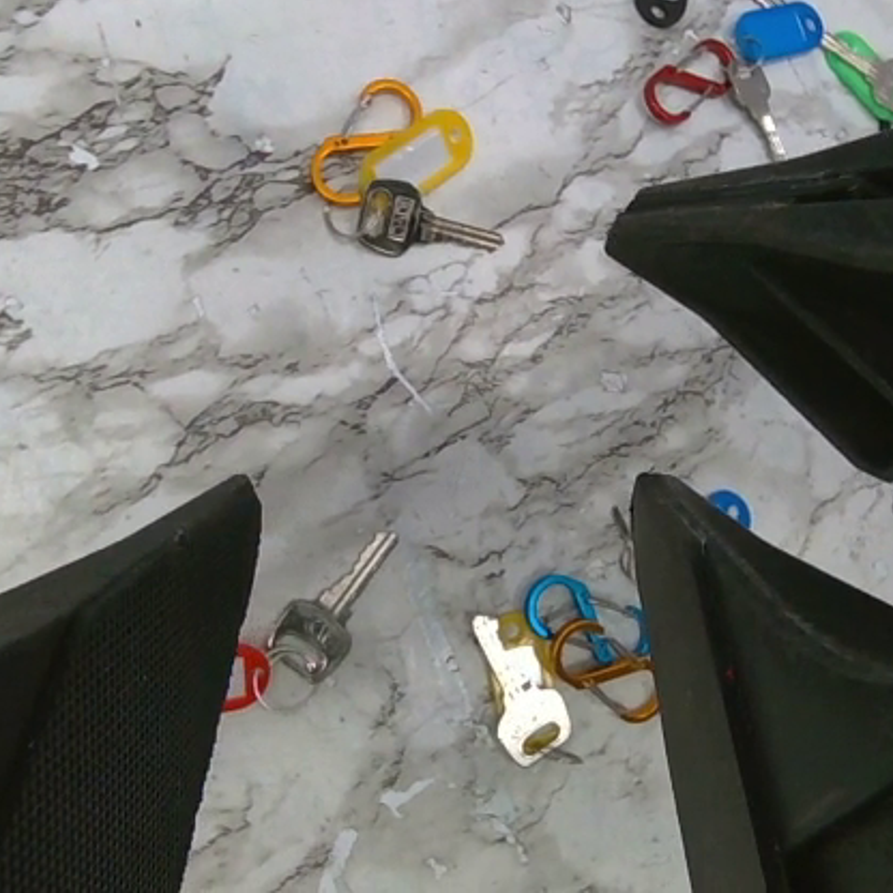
1. If a pointer landed on the red carabiner at (x=672, y=76) when it was meant for the orange clip at (x=342, y=142), which direction would correct it, left or right?
A. left
B. right
A
2. Suppose the image is mirrored so that its top and bottom trade places. Is the red carabiner at (x=672, y=76) then on the right or left side?
A. right
B. left
A
